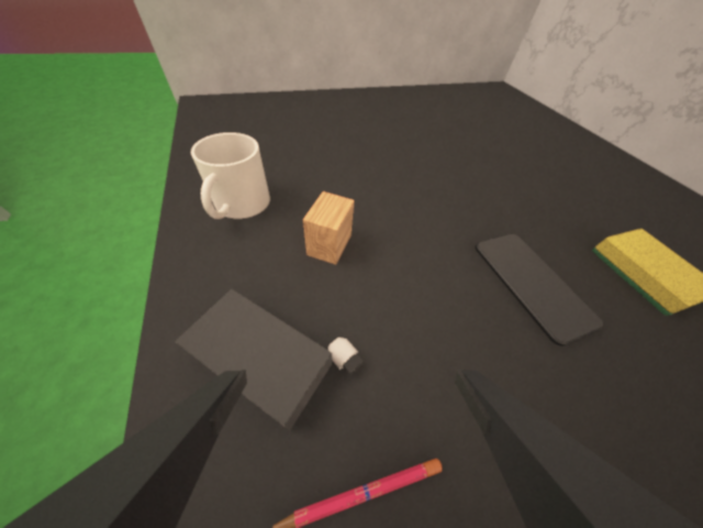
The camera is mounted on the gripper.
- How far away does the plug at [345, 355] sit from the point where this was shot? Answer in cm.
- about 24.8 centimetres
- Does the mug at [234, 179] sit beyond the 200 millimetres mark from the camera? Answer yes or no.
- yes
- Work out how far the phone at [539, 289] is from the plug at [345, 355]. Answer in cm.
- about 25.9 centimetres
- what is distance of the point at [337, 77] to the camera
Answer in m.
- about 0.678 metres
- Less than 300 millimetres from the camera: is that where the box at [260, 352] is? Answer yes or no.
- yes
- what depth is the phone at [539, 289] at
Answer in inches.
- about 12.7 inches
